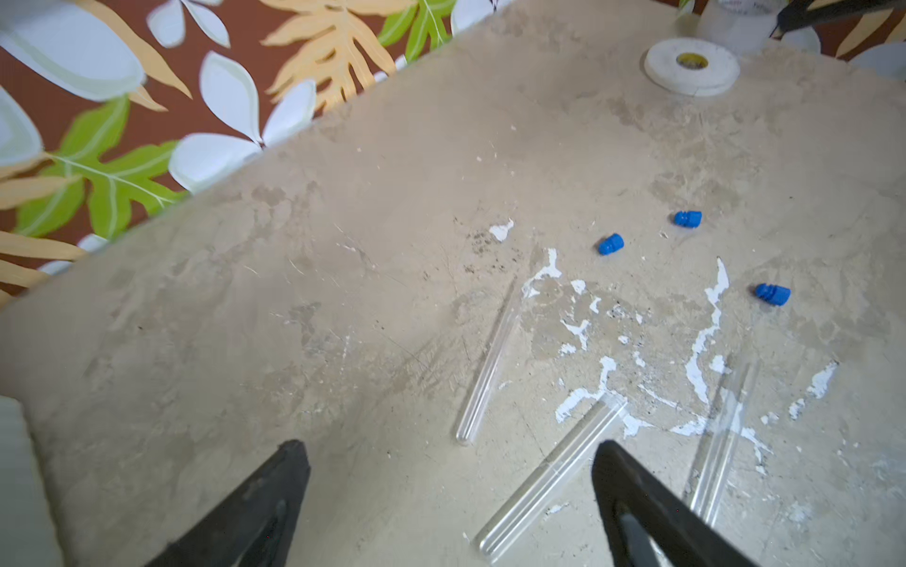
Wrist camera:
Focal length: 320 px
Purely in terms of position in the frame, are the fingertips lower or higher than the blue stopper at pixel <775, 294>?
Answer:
In the frame, the fingertips appear lower than the blue stopper at pixel <775, 294>.
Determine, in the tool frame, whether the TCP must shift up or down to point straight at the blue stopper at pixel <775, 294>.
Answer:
Move down.
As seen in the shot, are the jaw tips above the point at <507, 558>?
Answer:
Yes.
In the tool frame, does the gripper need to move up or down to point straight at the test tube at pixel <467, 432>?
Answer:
Shift down.
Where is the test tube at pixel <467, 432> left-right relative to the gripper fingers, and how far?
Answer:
Probably 1.3 centimetres to the right.
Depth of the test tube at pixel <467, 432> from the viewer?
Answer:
I'd say 25.9 centimetres.
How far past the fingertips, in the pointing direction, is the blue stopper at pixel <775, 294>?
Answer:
About 18.5 centimetres.
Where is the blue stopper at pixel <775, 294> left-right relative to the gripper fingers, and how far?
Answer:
Probably 29.0 centimetres to the right.
